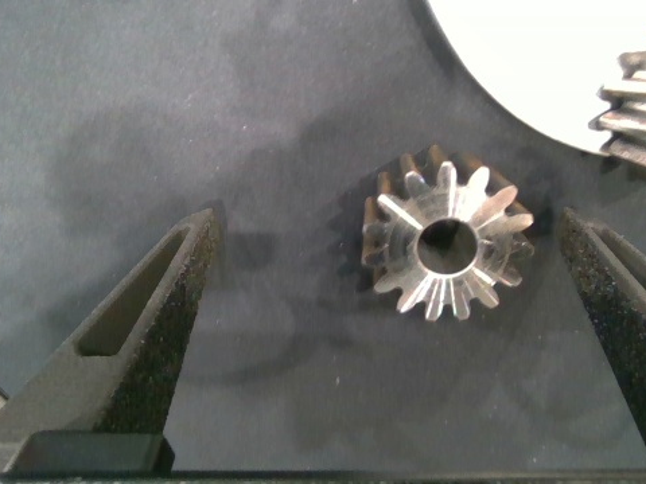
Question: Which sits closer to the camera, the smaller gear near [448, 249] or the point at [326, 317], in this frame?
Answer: smaller gear near [448, 249]

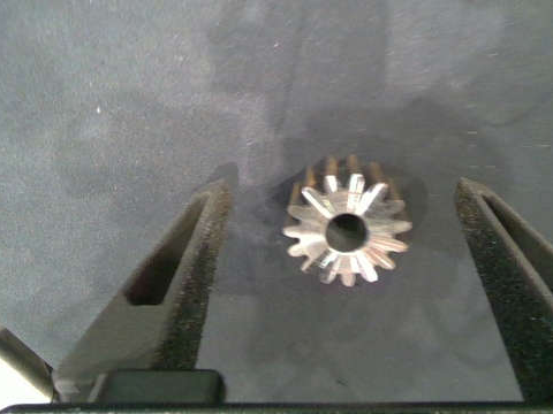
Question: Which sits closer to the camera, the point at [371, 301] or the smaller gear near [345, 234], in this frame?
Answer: smaller gear near [345, 234]

